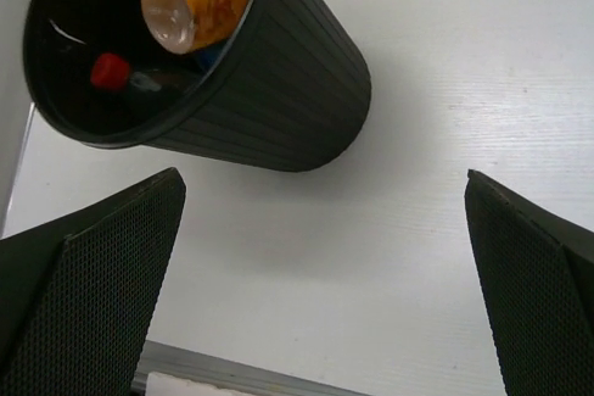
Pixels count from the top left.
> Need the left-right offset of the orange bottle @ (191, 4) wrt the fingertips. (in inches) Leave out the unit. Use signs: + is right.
-4.6
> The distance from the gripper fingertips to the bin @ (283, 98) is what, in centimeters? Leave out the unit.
24.4
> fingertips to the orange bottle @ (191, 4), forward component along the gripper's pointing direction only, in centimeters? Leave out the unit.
23.2
